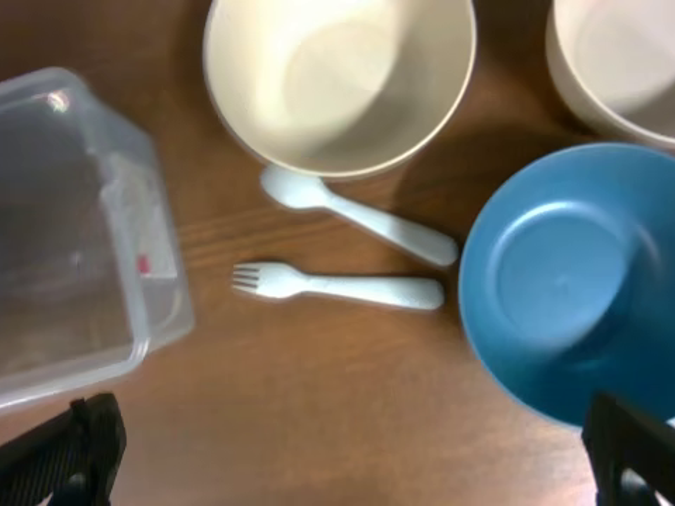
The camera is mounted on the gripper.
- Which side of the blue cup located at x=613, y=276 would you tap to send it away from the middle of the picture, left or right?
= left
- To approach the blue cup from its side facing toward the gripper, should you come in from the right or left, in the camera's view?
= left
